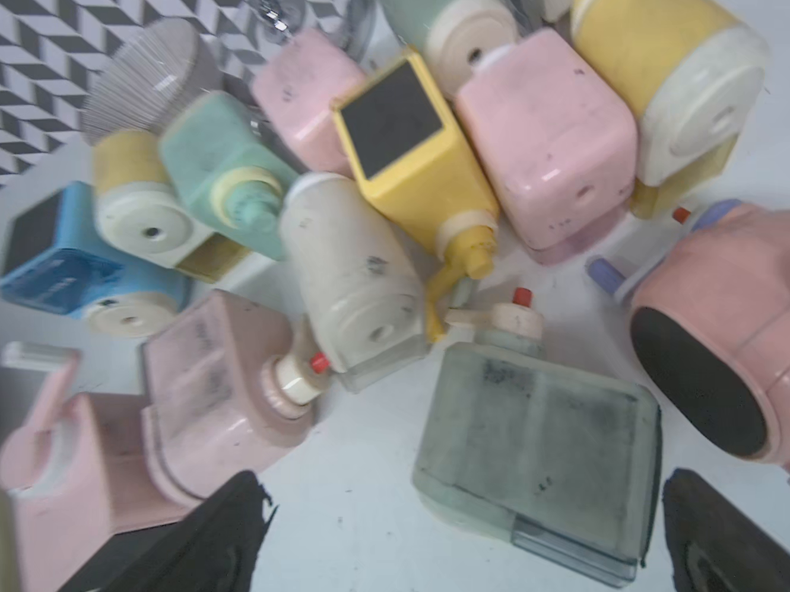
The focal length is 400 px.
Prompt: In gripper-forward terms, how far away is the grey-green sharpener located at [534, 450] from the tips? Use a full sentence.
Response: The along-axis distance from the fingertips to the grey-green sharpener located at [534, 450] works out to 3.4 centimetres.

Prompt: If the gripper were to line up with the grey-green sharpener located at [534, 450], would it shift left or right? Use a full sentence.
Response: To bring the tool in line with the grey-green sharpener located at [534, 450], nudge it right.

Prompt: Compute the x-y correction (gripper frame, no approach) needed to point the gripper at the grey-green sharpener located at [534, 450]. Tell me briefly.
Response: Go 3.3 centimetres to the right and 2.9 centimetres down.

